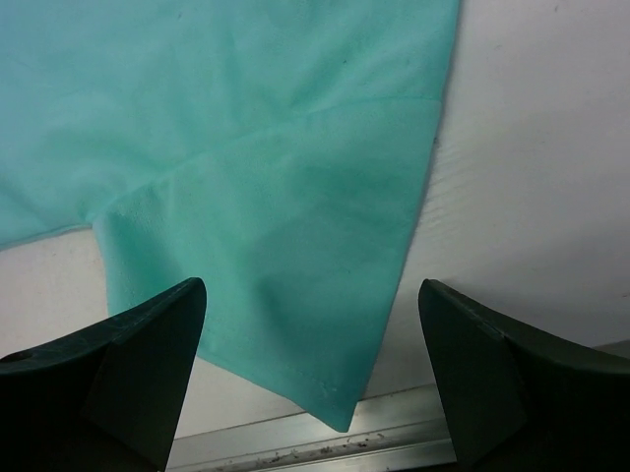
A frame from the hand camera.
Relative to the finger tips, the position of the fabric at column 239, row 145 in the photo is higher.
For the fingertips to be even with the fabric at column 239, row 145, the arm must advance 7cm.
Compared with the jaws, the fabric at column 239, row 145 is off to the left.
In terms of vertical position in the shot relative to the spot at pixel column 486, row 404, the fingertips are further up.
